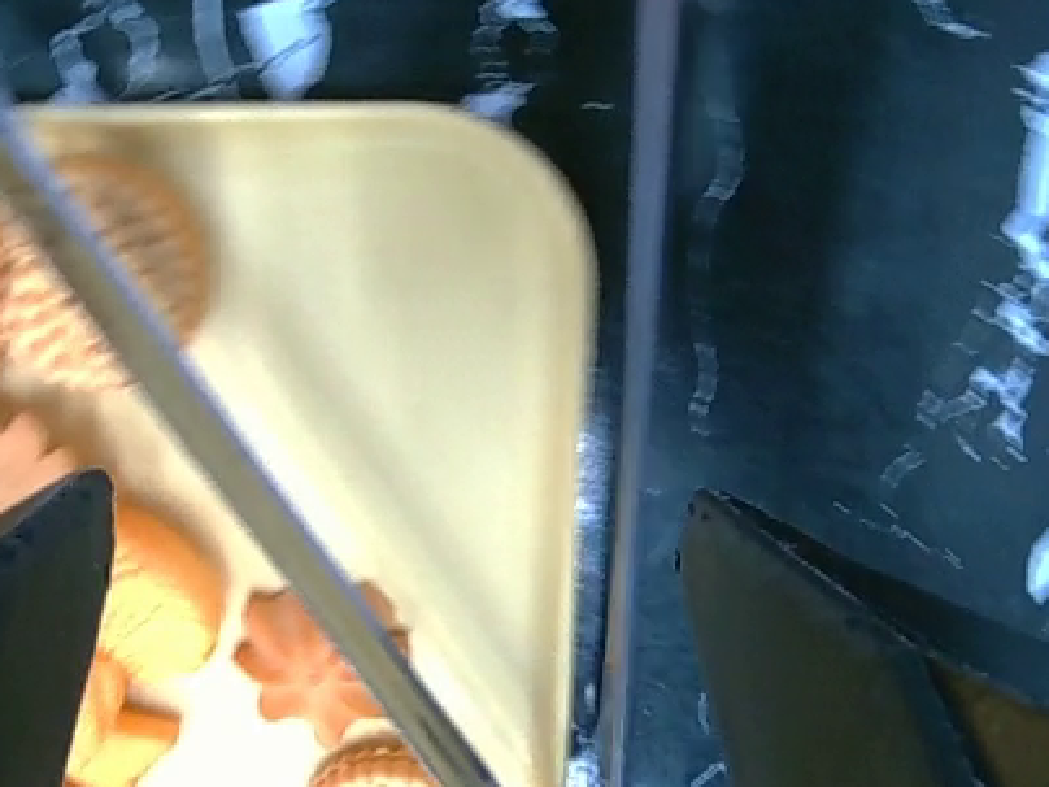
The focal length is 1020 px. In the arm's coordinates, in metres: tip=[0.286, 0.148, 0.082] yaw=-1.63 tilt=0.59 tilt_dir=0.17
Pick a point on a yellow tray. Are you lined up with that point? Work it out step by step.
Yellow tray: pixel (395, 336)
Going straight down, the gripper lands at: (437, 370)
Offset right in the picture ~ -0.008 m
Offset up in the picture ~ 0.008 m
Picture right, in the arm's axes = (cos(yaw), sin(yaw)) = (cos(-1.63), sin(-1.63)) = (-0.059, -0.998)
Picture up, in the arm's axes = (-sin(yaw), cos(yaw)) = (0.998, -0.059)
Move = offset right * picture right + offset up * picture up = -0.008 * (-0.059, -0.998) + 0.008 * (0.998, -0.059) = (0.008, 0.008) m
Target = tip + move = (0.286, 0.148) + (0.008, 0.008) = (0.294, 0.156) m
Length of the move = sqrt(0.008**2 + 0.008**2) = 0.011 m
Lined up (within 0.02 m)? 0.011 < 0.02, so yes
